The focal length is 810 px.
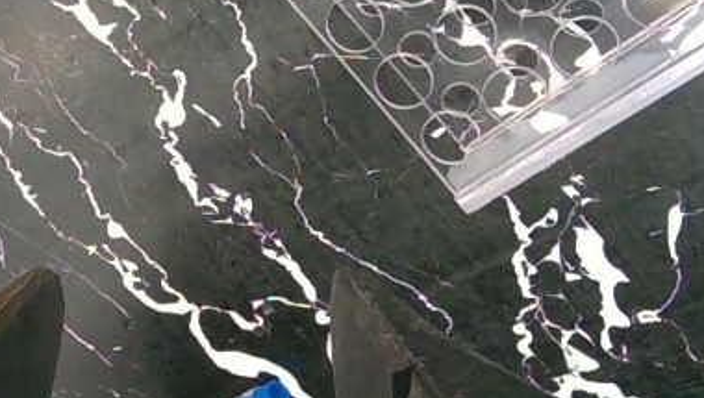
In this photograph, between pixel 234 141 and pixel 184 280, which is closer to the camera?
pixel 234 141

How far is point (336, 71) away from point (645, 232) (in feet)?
0.333

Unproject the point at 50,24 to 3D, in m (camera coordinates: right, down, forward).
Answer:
(-0.100, -0.058, 0.254)

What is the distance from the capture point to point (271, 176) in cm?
26.4

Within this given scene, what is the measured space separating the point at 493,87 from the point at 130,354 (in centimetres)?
18.1

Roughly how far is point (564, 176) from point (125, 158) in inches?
5.62

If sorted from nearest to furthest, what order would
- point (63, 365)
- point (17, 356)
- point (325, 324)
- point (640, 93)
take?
1. point (17, 356)
2. point (640, 93)
3. point (325, 324)
4. point (63, 365)

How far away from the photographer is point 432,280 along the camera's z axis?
0.271 metres

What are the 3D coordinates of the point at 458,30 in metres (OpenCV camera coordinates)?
(0.028, -0.047, 0.228)

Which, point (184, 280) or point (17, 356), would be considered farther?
point (184, 280)

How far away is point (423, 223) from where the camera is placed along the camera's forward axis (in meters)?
0.262

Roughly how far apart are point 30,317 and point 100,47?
0.155 meters

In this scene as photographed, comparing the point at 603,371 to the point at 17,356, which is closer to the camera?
the point at 17,356

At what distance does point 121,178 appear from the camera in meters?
0.277

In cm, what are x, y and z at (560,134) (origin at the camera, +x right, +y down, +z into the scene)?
(5.7, -1.8, 23.5)

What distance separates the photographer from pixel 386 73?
0.786ft

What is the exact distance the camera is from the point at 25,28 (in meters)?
0.256

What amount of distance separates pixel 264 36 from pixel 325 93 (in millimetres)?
25

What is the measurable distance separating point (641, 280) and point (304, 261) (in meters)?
0.105

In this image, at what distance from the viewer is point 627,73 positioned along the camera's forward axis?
0.223 metres

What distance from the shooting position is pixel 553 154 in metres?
0.231

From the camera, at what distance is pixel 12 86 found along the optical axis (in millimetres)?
268

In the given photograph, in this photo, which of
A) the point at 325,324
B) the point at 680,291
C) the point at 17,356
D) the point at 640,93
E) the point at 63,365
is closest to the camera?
the point at 17,356
